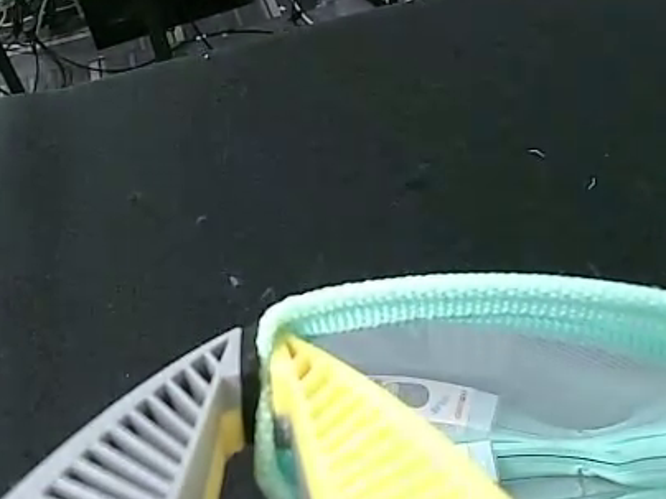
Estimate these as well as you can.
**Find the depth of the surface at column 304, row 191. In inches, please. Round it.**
14 in

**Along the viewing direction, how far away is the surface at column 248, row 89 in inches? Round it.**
15 in

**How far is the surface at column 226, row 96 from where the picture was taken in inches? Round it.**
15 in

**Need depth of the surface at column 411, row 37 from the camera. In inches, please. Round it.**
16 in

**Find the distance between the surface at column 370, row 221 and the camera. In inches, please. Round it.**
14 in

